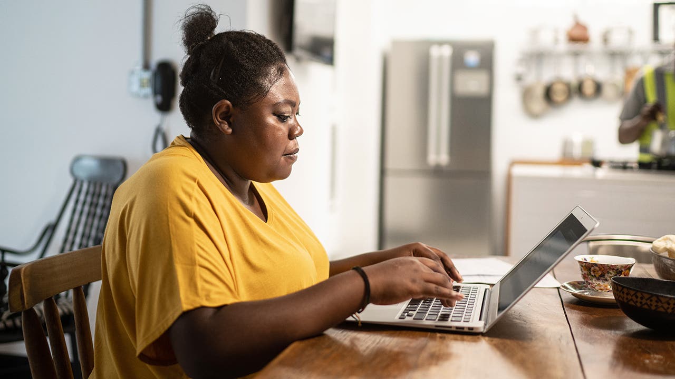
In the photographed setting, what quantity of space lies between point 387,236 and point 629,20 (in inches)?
103

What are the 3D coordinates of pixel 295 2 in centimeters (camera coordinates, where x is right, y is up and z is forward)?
(-19, 85, 260)

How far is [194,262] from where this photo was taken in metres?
0.86

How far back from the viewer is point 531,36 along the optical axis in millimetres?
4734

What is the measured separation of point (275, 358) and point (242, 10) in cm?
178

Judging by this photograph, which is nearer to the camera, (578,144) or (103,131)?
(103,131)

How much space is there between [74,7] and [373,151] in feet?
8.62

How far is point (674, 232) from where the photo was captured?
328cm

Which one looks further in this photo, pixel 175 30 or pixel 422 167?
pixel 422 167

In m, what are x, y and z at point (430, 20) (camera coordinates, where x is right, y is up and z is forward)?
(0.81, 1.48, 5.02)

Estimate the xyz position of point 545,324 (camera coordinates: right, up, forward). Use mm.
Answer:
(361, -235, 1000)

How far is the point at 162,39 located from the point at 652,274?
198cm

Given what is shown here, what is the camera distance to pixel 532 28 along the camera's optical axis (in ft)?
15.6

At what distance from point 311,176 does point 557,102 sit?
258 cm

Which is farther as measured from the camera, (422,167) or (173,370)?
(422,167)

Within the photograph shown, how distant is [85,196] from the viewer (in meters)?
2.45

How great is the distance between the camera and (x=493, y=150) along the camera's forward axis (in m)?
4.92

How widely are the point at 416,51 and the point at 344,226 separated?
1486 mm

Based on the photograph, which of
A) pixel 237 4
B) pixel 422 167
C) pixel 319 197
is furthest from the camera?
pixel 422 167

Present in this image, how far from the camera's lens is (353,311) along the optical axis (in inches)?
35.4

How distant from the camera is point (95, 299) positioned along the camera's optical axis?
8.22 feet

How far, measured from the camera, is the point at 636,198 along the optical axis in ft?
11.1

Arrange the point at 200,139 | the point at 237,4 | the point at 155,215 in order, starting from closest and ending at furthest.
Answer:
1. the point at 155,215
2. the point at 200,139
3. the point at 237,4
